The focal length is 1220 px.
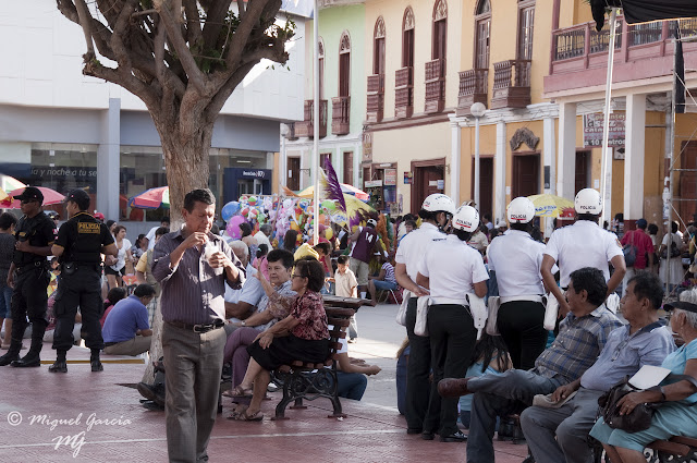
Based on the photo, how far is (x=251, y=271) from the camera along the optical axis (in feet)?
40.3

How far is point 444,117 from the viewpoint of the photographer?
37188 millimetres

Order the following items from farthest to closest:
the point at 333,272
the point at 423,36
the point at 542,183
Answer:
the point at 423,36 > the point at 542,183 > the point at 333,272

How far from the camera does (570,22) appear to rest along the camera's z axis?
100 ft

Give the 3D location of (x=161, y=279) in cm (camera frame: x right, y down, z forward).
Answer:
(-120, 31, 789)

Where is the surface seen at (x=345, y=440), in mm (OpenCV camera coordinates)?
(-22, 1664, 9742)

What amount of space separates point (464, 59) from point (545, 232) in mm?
7298

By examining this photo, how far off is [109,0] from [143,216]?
20.5 metres

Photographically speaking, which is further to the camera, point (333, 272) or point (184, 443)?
point (333, 272)

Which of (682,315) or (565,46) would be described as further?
(565,46)

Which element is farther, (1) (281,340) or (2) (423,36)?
(2) (423,36)

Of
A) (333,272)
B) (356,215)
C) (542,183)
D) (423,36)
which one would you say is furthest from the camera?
(423,36)

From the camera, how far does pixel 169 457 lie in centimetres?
775

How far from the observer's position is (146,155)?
3183 cm

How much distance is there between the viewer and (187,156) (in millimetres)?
11430

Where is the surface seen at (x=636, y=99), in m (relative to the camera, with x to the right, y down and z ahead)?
(6.46, -2.95, 27.44)

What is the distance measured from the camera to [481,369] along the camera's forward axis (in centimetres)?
1017

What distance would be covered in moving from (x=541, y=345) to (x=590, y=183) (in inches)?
867

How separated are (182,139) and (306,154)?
34412mm

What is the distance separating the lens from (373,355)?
54.7ft

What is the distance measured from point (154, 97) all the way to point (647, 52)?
690 inches

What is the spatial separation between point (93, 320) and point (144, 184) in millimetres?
18967

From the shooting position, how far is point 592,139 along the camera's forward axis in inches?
1175
